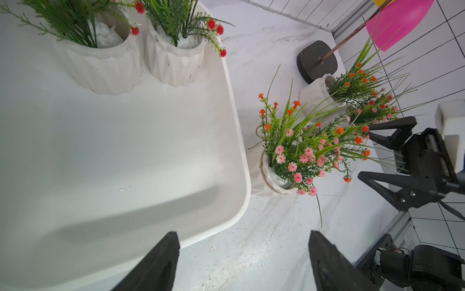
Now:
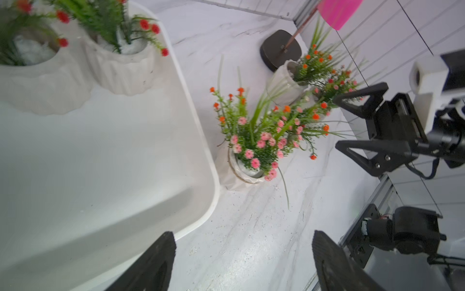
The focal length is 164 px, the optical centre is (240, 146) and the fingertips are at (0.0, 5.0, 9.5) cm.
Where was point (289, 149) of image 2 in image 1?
[328, 168]
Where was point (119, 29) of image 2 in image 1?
[182, 24]
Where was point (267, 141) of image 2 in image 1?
[308, 156]
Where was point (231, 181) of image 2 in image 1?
[260, 187]
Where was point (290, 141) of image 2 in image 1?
[329, 160]
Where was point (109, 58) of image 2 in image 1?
[168, 50]
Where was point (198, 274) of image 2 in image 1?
[215, 271]
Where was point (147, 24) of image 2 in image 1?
[214, 24]
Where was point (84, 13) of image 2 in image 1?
[161, 7]
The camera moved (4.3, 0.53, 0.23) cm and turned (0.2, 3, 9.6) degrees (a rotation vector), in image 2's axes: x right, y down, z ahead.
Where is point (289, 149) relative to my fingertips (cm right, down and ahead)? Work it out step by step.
Match in image 1: (328, 168)
Lens distortion: small
Without the rotation = (328, 168) rotated by (-0.2, -3, -9.6) degrees = (320, 154)
Shift in x = 320 - 289 = 31 px
Pixels from centre = 320 - 240 = 80 px
Depth = (focal length * move right - pixels from centre * move ahead) / shift = (164 * 4.3 - 80 * 0.23) / 31 = (705.2 - 18.4) / 31 = 686.8 / 31 = 22.2 cm
Right of the camera = (x - centre x) * depth / focal length = (289 - 240) * 22.2 / 164 = 6.6 cm
Down from the camera = (y - centre y) * depth / focal length = (149 - 146) * 22.2 / 164 = 0.4 cm
From the fingertips = (right, down, depth) - fingertips = (6.6, 0.4, 22.2) - (0.0, 5.0, 9.5) = (6.6, -4.6, 12.7) cm
Would the fingertips close on that exact spot? no
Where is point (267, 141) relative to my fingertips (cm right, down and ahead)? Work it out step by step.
Match in image 1: (308, 156)
Lens distortion: small
Without the rotation = (308, 156) rotated by (-0.2, -3, -9.6) degrees = (299, 146)
Shift in x = 299 - 267 = 32 px
Pixels from centre = 299 - 240 = 59 px
Depth = (focal length * move right - pixels from centre * move ahead) / shift = (164 * 4.3 - 59 * 0.23) / 32 = (705.2 - 13.57) / 32 = 691.63 / 32 = 21.6 cm
Right of the camera = (x - centre x) * depth / focal length = (267 - 240) * 21.6 / 164 = 3.6 cm
Down from the camera = (y - centre y) * depth / focal length = (141 - 146) * 21.6 / 164 = -0.7 cm
From the fingertips = (right, down, depth) - fingertips = (3.6, -0.7, 21.6) - (0.0, 5.0, 9.5) = (3.6, -5.7, 12.1) cm
Would the fingertips close on that exact spot? no
